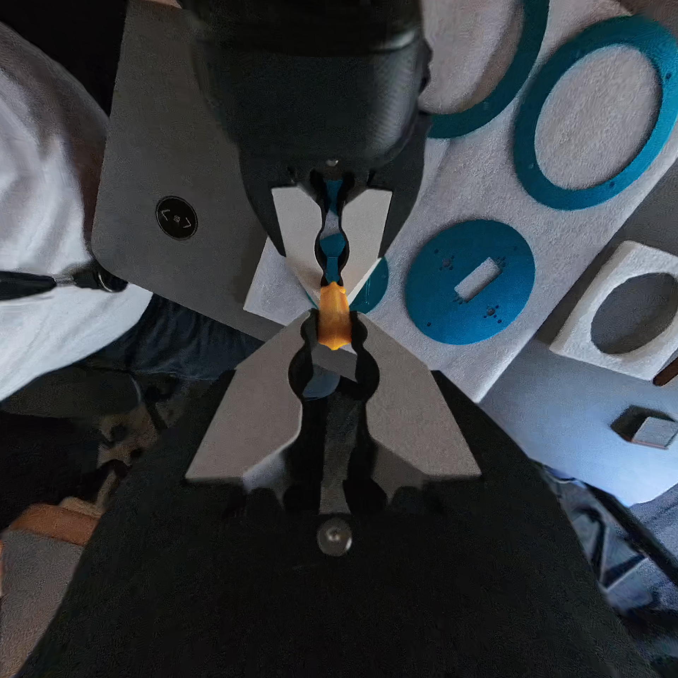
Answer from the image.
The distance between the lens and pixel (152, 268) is 261 mm.
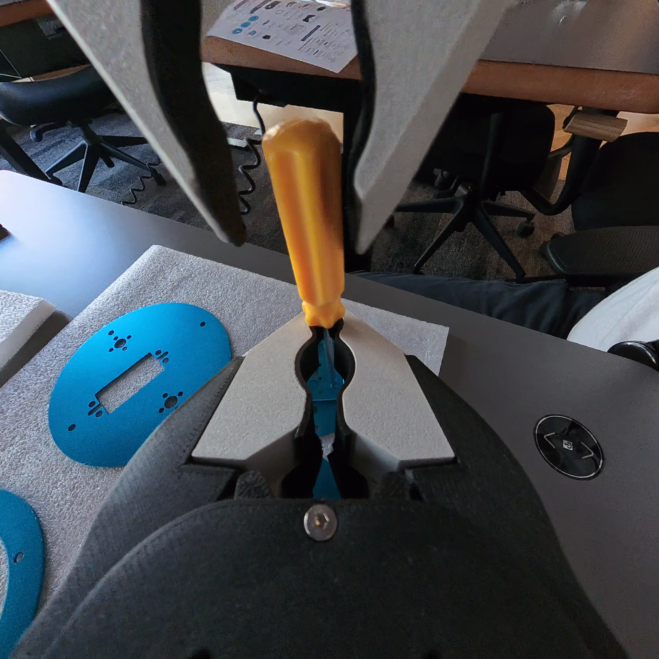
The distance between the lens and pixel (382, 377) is 87 mm.
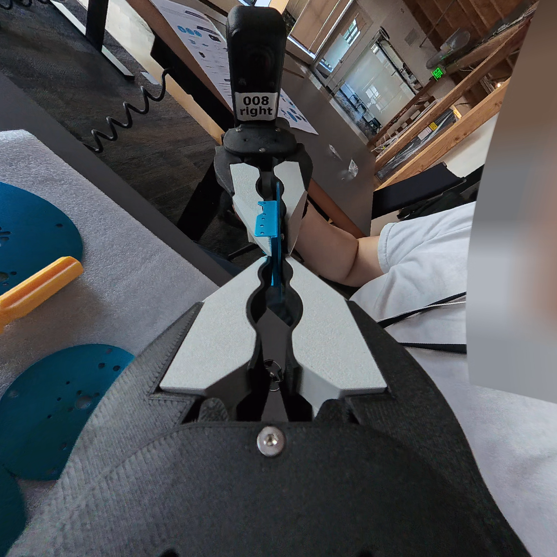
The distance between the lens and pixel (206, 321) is 86 mm.
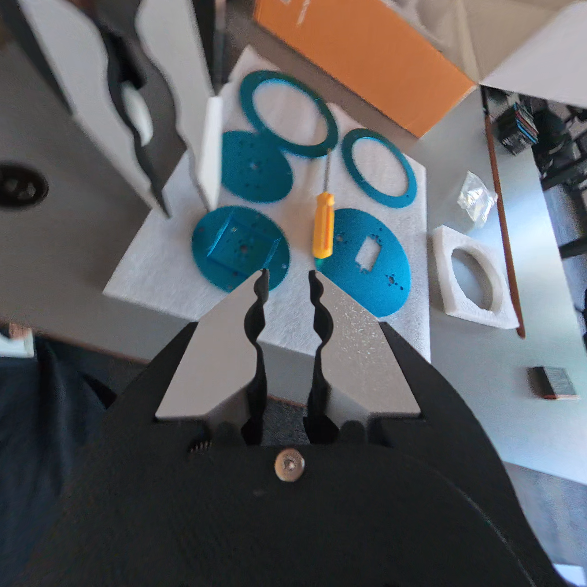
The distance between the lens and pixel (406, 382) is 71 mm.
